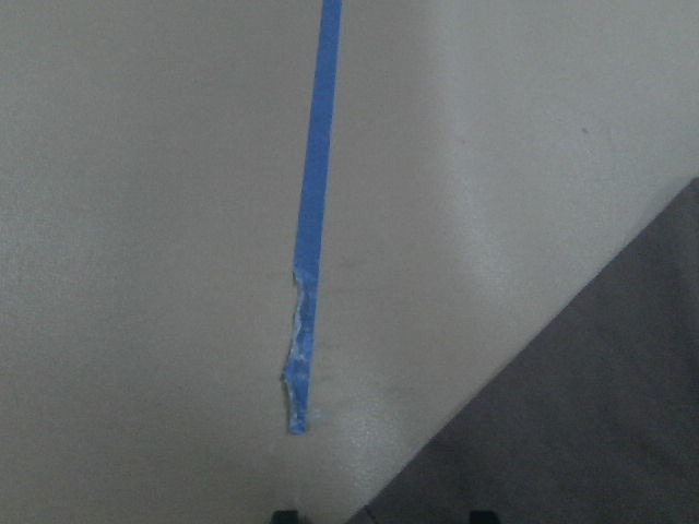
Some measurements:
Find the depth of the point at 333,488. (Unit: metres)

Roughly 0.160 metres from the viewpoint.

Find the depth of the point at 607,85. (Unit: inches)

Estimated at 9.9 inches.

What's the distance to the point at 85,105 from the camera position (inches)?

Somewhere near 8.9 inches.

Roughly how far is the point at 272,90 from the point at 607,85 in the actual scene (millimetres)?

roughly 164 millimetres

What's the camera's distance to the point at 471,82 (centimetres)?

The point at 471,82 sits about 24.6 centimetres away.

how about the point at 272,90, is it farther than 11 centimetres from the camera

yes

